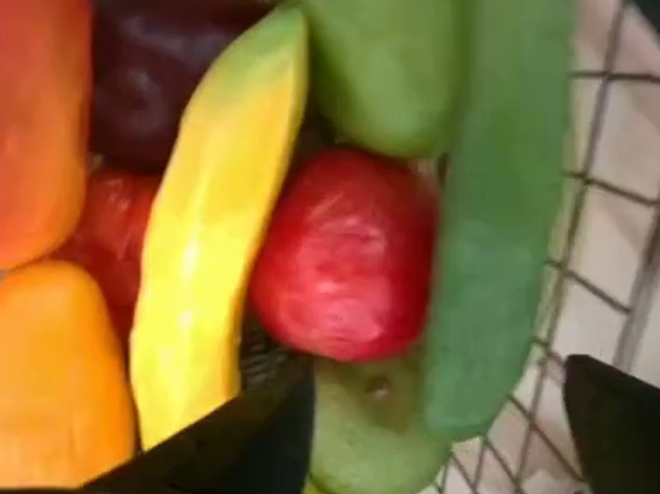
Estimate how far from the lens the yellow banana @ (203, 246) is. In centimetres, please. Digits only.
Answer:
15.6
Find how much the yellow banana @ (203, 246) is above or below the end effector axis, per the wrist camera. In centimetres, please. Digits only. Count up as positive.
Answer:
1.3
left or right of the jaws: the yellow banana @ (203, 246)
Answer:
left
